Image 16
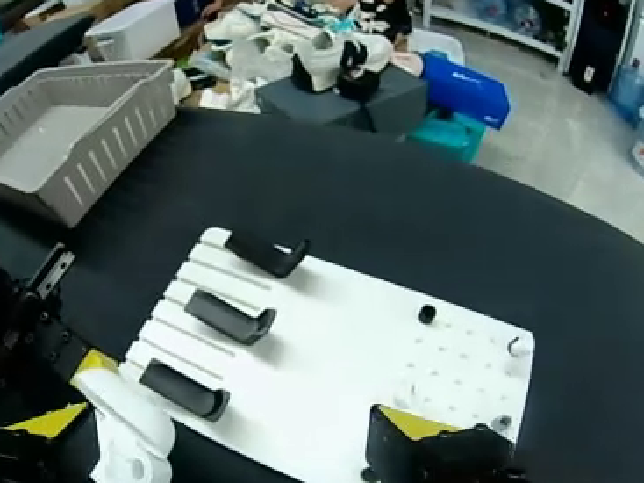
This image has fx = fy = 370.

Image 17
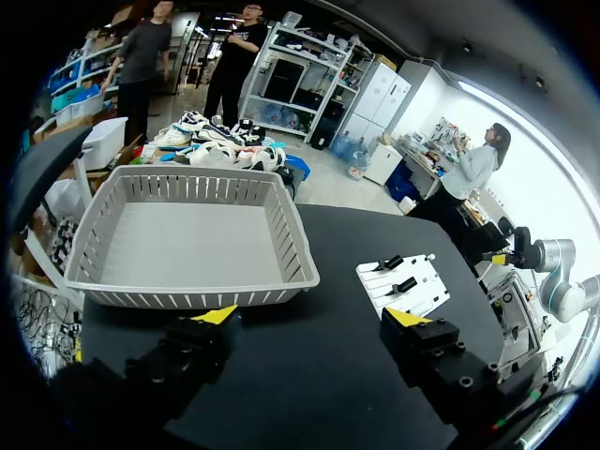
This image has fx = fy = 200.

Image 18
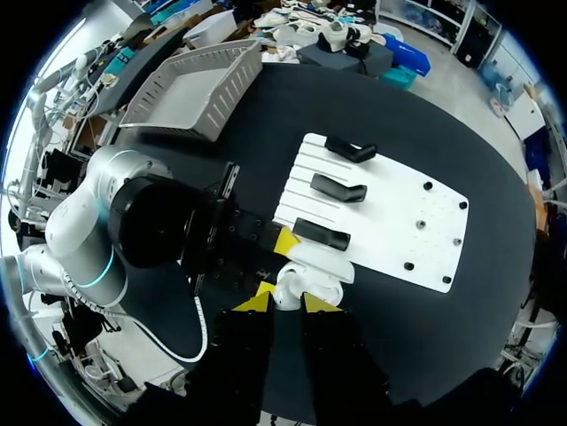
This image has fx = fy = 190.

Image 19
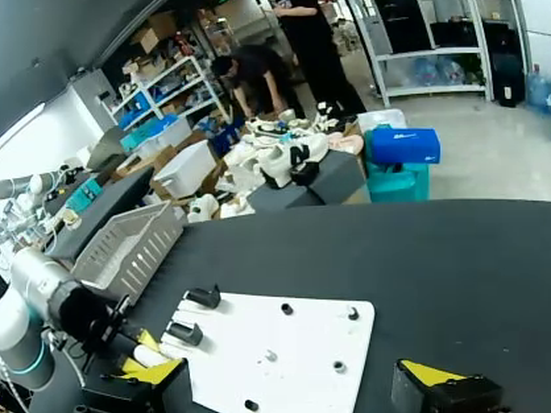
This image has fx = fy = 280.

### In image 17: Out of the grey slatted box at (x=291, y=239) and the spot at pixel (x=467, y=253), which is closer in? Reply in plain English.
It looks like the grey slatted box at (x=291, y=239) is nearer.

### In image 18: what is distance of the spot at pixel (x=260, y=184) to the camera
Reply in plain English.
Somewhere near 274 mm.

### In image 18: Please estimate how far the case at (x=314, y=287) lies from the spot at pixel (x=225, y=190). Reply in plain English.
My estimate is 110 mm.

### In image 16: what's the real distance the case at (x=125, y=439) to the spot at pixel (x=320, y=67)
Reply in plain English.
They're about 712 mm apart.

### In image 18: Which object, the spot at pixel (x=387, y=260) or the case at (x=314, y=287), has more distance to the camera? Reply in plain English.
The farther one is the spot at pixel (x=387, y=260).

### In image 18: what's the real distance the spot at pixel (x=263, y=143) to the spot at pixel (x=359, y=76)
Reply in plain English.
~241 mm

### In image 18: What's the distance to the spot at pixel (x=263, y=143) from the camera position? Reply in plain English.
Somewhere near 282 mm.

